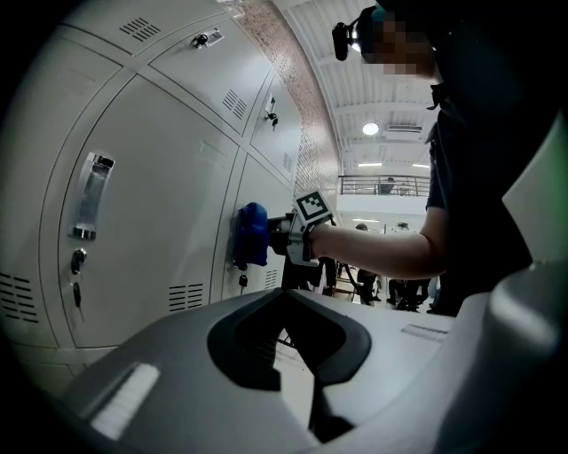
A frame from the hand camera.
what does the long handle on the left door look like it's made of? it looks like it's made of shiny metal.
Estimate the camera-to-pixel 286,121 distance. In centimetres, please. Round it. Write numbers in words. forty-nine centimetres
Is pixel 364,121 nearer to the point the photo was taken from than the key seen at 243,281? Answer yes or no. no
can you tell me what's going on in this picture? a person wearing a head-mounted device is reaching toward a row of grey lockers with a blue object at the end of their arm, with a black gripper in the foreground.
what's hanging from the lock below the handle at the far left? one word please key
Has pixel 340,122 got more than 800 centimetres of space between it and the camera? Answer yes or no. no
